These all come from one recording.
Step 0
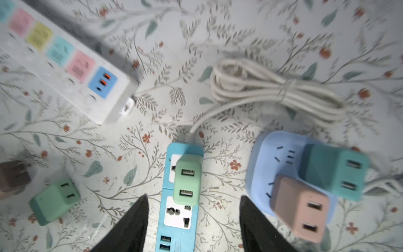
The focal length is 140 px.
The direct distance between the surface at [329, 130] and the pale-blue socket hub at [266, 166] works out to 113 millimetres.
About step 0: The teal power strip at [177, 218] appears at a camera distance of 177 millimetres.
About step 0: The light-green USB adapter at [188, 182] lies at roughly 135 millimetres from the camera.
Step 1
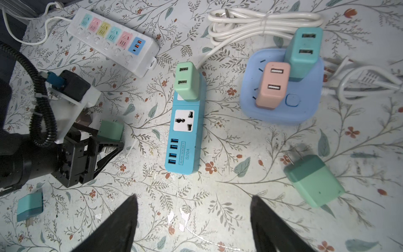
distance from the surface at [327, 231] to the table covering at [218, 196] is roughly 136 millimetres
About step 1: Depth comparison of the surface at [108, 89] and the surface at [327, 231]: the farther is the surface at [108, 89].
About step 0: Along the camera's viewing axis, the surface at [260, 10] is 219 millimetres out.
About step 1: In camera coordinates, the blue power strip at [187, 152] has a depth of 219 millimetres.
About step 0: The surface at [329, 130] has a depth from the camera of 199 millimetres.
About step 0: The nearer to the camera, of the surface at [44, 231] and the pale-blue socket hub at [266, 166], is the pale-blue socket hub at [266, 166].
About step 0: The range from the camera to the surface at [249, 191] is 179 millimetres.
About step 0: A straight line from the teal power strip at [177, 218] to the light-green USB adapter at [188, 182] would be 74 millimetres long.
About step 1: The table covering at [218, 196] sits 221 millimetres from the camera.
